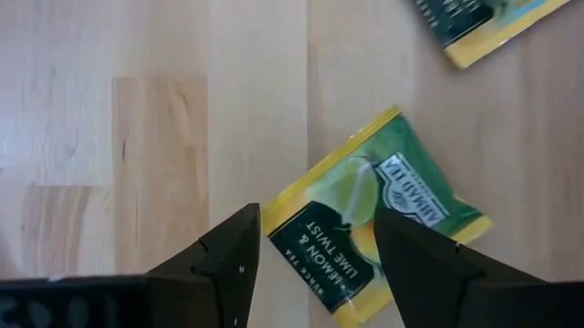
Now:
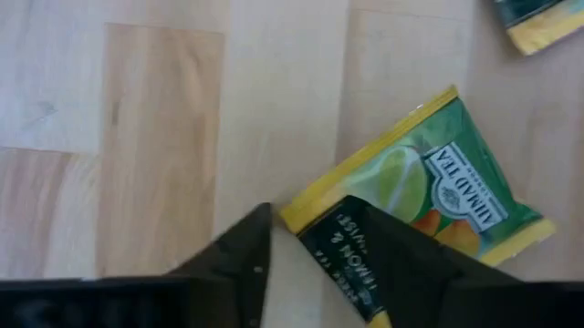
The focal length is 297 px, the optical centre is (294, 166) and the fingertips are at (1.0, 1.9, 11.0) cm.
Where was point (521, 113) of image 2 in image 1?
[466, 119]
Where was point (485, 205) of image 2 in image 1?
[429, 205]
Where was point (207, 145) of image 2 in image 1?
[199, 169]
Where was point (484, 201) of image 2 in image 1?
[428, 202]
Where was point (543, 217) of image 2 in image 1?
[481, 213]
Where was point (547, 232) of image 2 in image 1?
[485, 228]
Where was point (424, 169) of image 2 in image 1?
[375, 175]
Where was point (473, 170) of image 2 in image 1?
[416, 175]
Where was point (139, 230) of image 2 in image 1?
[149, 244]
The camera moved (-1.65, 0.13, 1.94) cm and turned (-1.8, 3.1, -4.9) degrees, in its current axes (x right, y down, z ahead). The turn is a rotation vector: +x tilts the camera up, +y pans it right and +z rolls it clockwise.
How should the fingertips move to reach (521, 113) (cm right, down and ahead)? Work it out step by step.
Same point in image 1: (466, 119)
Lens distortion: small
Corrected for the turn = (466, 119) rotated by (1.8, -3.1, 4.9) degrees = (450, 125)
Shift in x = 450 - 521 = -71 px
Pixels from centre = 450 - 294 = 156 px
Depth = (focal length × move right - pixels from centre × move ahead) / shift = (297 × (-1.65) - 156 × 1.94) / (-71) = (-490.05 - 302.64) / (-71) = -792.69 / (-71) = 11.2 cm
Right of the camera = (x - centre x) × depth / focal length = (521 - 294) × 11.2 / 297 = 8.6 cm
Down from the camera = (y - centre y) × depth / focal length = (113 - 166) × 11.2 / 297 = -2.0 cm
Offset = (right, down, depth) - fingertips = (8.6, -2.0, 11.2) - (1.0, 1.9, 11.0) = (7.6, -3.9, 0.2) cm
Would closing now pinch that exact spot? no
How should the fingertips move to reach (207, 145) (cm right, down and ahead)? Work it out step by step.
Same point in image 1: (199, 169)
Lens distortion: small
Corrected for the turn = (199, 169) rotated by (1.8, -3.1, 4.9) degrees = (181, 151)
Shift in x = 181 - 207 = -26 px
Pixels from centre = 181 - 294 = -113 px
Depth = (focal length × move right - pixels from centre × move ahead) / shift = (297 × (-1.65) - (-113) × 1.94) / (-26) = (-490.05 - (-219.22)) / (-26) = -270.83 / (-26) = 10.4 cm
Right of the camera = (x - centre x) × depth / focal length = (207 - 294) × 10.4 / 297 = -3.0 cm
Down from the camera = (y - centre y) × depth / focal length = (145 - 166) × 10.4 / 297 = -0.7 cm
Offset = (right, down, depth) - fingertips = (-3.0, -0.7, 10.4) - (1.0, 1.9, 11.0) = (-4.0, -2.6, -0.6) cm
Would closing now pinch that exact spot? no
